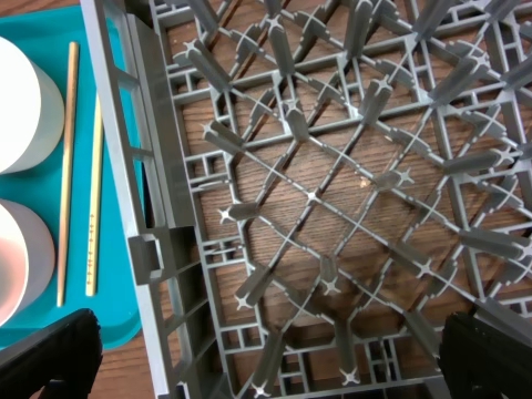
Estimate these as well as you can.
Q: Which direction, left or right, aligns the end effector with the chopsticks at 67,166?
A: Left
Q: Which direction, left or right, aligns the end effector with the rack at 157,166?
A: Left
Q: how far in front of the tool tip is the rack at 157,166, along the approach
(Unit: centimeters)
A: 16.8 cm
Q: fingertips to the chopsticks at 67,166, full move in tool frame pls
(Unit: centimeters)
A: Left: 18.4 cm / down: 3.7 cm / forward: 23.2 cm
